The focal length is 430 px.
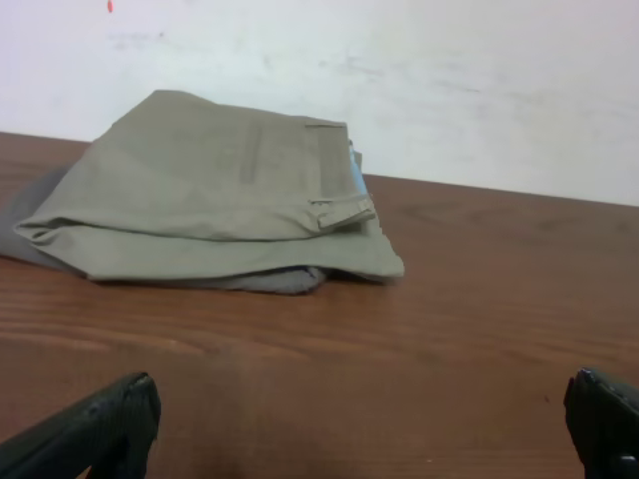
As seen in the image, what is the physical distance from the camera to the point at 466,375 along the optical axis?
0.324m

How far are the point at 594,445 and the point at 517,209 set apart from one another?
0.567 m

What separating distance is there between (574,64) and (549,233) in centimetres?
22.5

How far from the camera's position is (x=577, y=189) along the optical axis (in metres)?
0.632

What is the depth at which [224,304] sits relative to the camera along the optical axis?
36.2 cm

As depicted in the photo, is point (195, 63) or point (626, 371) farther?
point (195, 63)

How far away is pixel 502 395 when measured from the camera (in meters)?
0.311

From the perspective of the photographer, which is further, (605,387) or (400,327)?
(400,327)

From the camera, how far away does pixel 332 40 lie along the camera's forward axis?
51.8 cm

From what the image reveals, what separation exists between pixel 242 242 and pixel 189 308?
67 millimetres

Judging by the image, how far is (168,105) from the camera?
0.508 meters

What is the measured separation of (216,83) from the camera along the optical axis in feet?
1.790

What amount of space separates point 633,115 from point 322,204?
1.635 feet

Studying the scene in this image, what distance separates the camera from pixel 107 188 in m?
0.382

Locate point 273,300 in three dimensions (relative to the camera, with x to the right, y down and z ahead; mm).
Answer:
(-38, 51, 373)

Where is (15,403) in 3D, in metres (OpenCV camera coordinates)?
(-0.178, 0.097, 0.272)

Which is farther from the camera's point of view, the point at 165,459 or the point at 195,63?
the point at 195,63
